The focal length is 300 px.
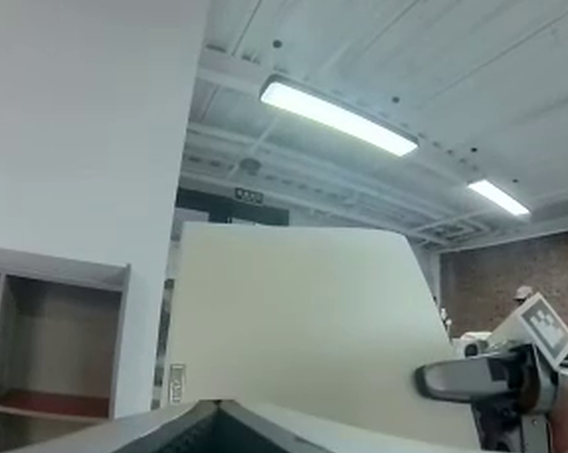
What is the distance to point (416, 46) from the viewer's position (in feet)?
5.939

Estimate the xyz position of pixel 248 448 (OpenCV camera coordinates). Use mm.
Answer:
(-8, 70, 80)

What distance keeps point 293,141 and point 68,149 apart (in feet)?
7.939

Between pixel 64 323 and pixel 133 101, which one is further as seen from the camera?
pixel 133 101

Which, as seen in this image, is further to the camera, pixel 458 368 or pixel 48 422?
pixel 48 422

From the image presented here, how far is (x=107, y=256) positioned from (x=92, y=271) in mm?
93

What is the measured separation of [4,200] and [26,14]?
69.7cm

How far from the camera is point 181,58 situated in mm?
889

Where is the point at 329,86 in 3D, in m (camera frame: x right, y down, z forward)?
(0.370, -1.061, 2.219)

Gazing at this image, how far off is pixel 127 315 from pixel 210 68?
1.757m

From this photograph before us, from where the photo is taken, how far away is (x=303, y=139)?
2.891 meters

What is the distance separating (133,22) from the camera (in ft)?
2.762

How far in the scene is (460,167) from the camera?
10.305 feet

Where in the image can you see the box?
[301,319]

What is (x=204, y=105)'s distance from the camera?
7.817 feet

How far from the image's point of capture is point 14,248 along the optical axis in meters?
0.531

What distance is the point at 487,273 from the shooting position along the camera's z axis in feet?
14.929

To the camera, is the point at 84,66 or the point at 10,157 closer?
the point at 10,157
